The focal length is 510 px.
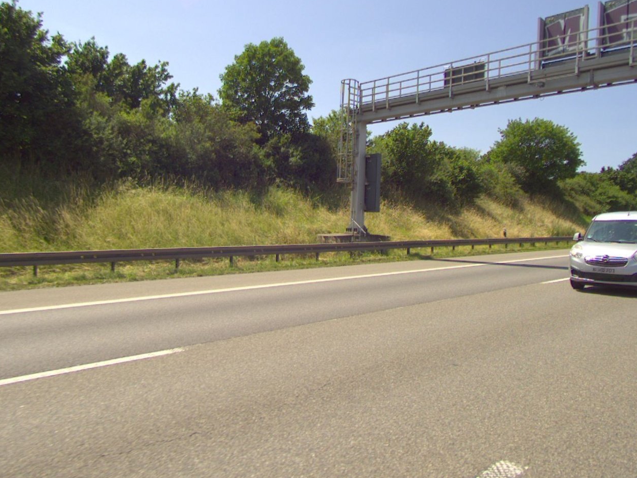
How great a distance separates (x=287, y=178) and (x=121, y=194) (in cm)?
1045

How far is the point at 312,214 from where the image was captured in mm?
26187

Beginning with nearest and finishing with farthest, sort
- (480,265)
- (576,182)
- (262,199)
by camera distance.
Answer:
(480,265)
(262,199)
(576,182)

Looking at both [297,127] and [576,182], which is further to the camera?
[576,182]

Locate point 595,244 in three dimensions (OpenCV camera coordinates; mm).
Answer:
(6255, 101, 12502)

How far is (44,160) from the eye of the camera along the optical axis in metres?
19.2

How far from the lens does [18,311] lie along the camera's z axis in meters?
7.73

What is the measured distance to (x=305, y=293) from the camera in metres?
10.7

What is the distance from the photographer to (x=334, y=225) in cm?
2515

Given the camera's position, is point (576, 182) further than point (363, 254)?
Yes

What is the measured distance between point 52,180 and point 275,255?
9455mm

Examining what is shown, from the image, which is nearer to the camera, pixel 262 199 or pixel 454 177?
pixel 262 199

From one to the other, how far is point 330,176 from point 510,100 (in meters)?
13.4

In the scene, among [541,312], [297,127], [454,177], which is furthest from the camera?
[454,177]

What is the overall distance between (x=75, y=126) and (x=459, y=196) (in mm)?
29658

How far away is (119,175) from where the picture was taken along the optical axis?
70.2ft

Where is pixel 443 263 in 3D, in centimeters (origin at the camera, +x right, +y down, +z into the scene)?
(447, 85, 1931)

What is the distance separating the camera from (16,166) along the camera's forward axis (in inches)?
727

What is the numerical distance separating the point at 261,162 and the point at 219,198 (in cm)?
460

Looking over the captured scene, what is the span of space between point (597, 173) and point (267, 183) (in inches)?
2286

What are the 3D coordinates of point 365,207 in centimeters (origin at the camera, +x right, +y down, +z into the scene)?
(217, -146, 2478)

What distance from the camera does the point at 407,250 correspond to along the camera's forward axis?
1061 inches

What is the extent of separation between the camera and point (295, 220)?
2451 cm
